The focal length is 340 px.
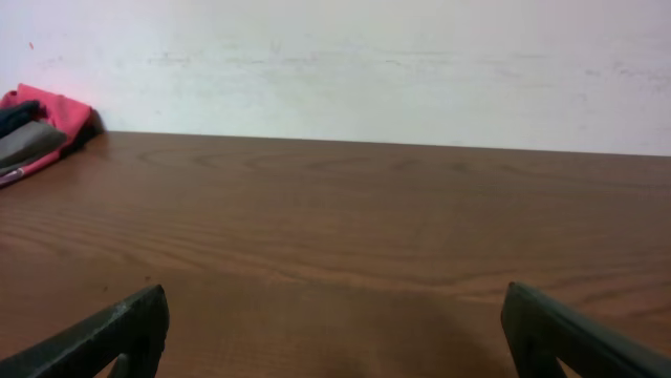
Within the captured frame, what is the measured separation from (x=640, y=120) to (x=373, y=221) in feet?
1.53

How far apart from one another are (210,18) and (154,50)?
129 millimetres

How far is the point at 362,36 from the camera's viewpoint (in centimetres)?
53.6

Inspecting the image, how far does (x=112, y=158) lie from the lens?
1.931 ft

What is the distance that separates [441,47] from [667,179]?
37.7 centimetres

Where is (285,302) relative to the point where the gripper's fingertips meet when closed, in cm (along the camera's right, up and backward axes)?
(-4.3, -7.1, -21.6)

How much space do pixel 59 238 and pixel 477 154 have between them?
60.1 cm

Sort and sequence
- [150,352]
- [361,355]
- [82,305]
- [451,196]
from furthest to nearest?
[451,196] > [82,305] > [361,355] > [150,352]

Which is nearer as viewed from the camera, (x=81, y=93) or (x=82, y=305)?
(x=82, y=305)

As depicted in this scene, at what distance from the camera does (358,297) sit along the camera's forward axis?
314 millimetres

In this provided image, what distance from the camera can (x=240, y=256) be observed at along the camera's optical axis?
36.6 cm

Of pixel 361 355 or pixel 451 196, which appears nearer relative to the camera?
pixel 361 355

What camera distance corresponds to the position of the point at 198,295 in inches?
12.57

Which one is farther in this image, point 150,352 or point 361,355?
point 361,355

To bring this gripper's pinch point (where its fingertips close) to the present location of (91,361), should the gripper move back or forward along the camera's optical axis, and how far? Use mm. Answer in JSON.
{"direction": "back", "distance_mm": 26}

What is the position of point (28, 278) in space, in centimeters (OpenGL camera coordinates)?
(-30.8, -9.3, -34.2)

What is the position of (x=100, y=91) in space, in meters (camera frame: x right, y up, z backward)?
(-0.458, 0.188, -0.665)

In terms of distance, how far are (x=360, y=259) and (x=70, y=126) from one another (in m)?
0.61

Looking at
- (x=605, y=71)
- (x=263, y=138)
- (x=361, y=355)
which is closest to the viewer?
(x=361, y=355)

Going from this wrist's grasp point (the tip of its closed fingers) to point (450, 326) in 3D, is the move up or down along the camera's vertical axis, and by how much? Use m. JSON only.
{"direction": "down", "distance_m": 0.082}

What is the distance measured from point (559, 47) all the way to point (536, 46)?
1.27 inches

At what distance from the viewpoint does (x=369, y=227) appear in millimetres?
406

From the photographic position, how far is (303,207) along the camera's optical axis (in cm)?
44.5

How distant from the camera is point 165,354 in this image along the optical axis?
268mm

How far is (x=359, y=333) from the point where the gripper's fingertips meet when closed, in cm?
20.8

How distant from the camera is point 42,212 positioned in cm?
44.6

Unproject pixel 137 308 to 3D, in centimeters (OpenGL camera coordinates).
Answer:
(-4.8, -3.0, -8.3)
